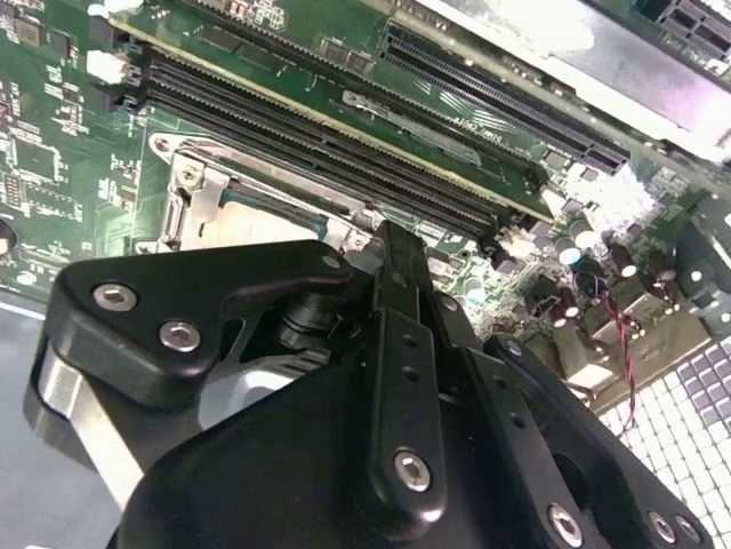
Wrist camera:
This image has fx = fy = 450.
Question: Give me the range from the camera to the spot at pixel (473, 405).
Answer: The depth of the spot at pixel (473, 405) is 87 millimetres.

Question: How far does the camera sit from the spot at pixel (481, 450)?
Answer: The estimated depth of the spot at pixel (481, 450) from the camera is 79 millimetres.

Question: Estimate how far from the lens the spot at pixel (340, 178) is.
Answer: The z-distance from the camera to the spot at pixel (340, 178) is 170 millimetres.

